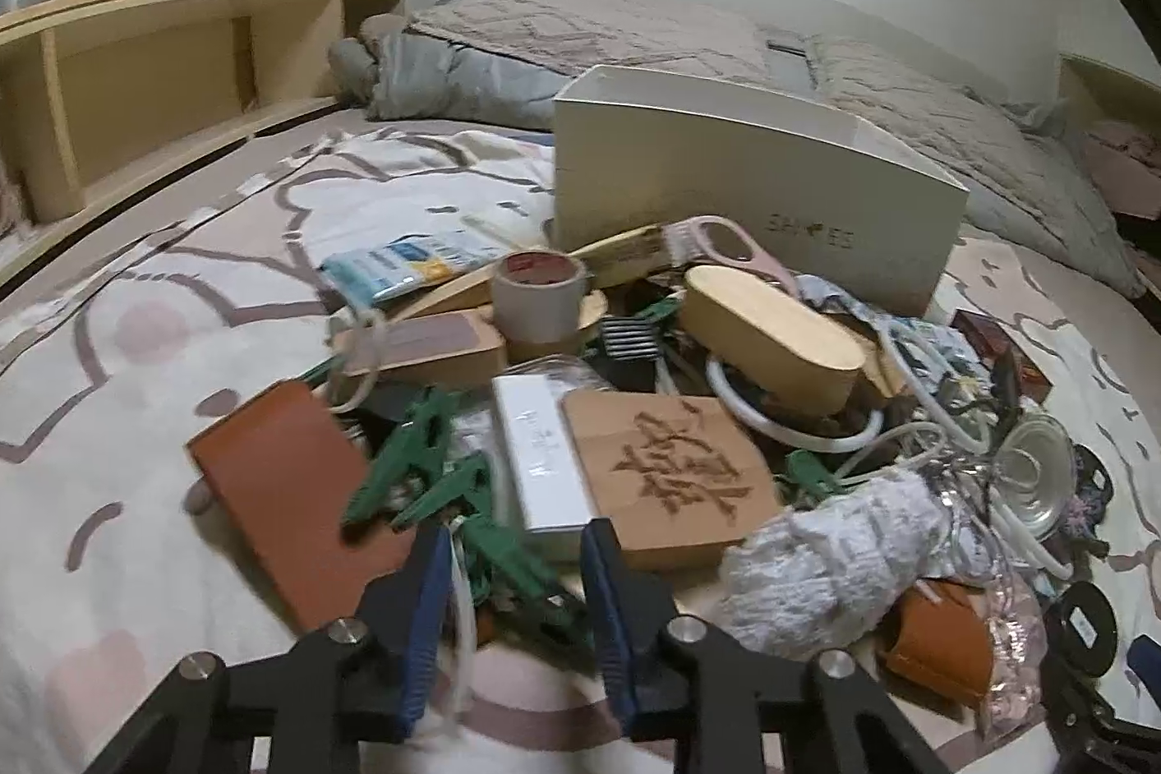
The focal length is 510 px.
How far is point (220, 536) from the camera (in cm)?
14.3
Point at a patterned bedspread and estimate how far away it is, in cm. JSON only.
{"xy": [107, 373], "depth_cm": 20.3}
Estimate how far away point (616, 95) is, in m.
0.467
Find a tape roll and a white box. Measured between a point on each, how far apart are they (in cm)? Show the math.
Tape roll: at (536, 287), depth ≈ 21.1 cm
White box: at (828, 191), depth ≈ 25.8 cm
Difference in the image plane ≈ 21.4 cm
Depth difference = 25.8 - 21.1 = 4.7 cm
Straight-line distance = √(difference in the image plane² + depth difference²) = √(21.4² + 4.7²) = 21.9 cm
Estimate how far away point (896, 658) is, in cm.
10.1
